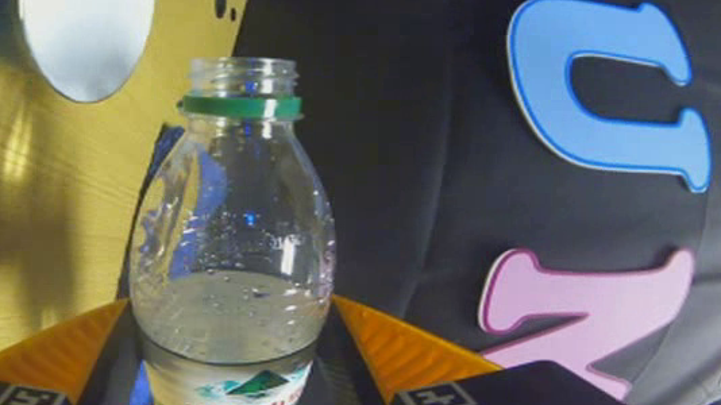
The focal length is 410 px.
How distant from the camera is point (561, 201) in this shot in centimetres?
45.0

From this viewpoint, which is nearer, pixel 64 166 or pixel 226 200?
pixel 226 200

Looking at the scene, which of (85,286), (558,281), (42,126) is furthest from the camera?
(558,281)

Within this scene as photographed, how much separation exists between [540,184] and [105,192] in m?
0.448

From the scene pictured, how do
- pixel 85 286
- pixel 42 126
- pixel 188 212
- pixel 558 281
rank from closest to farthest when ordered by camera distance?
pixel 188 212
pixel 42 126
pixel 85 286
pixel 558 281

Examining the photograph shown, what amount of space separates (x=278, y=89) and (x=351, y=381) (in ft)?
0.305

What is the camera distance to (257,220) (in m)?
0.105

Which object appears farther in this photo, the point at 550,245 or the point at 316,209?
the point at 550,245

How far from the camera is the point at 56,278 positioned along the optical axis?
0.557 ft

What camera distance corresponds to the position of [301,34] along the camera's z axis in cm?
49.0

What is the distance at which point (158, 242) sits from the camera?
102 millimetres

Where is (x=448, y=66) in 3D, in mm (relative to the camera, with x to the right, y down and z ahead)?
(123, -186, 483)

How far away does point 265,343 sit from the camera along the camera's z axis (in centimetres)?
11.1

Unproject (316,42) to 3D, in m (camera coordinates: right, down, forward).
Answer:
(-0.047, -0.231, 0.489)

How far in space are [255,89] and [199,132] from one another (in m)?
0.021

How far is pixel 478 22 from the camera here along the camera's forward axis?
48.5cm

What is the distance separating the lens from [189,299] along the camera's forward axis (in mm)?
102

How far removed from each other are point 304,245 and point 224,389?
6.0 cm

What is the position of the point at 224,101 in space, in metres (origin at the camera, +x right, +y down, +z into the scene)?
(-0.034, -0.029, 0.097)

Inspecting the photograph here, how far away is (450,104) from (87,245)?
0.418 metres

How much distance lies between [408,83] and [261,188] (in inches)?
16.47

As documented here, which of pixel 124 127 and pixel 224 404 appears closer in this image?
pixel 224 404

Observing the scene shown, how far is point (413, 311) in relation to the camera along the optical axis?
43.0 centimetres
